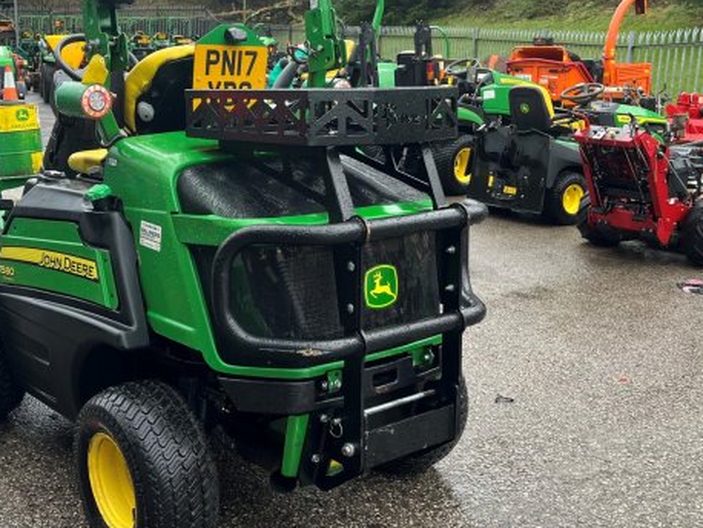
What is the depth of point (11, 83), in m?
4.46
